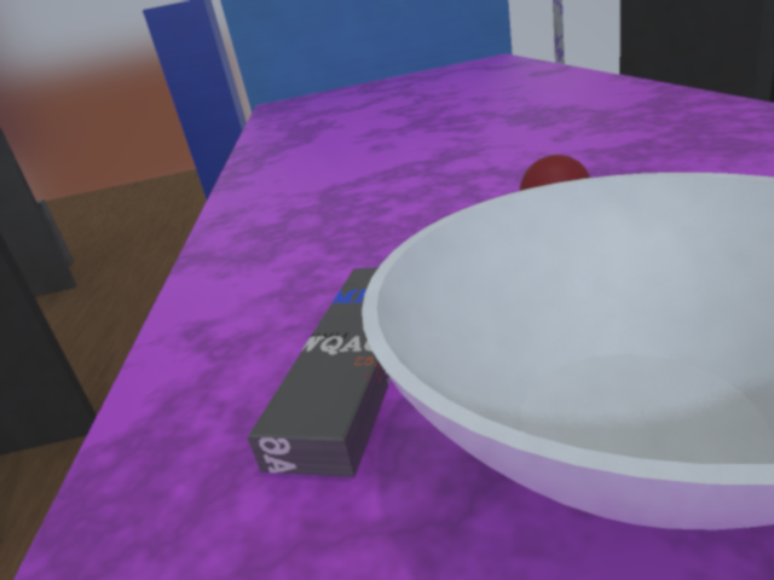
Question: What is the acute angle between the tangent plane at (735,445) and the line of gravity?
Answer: Around 90°

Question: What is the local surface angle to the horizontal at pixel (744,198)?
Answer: Around 71°

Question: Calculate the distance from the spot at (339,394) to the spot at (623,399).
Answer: Around 4in

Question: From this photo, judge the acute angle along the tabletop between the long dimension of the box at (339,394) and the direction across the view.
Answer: Around 76°

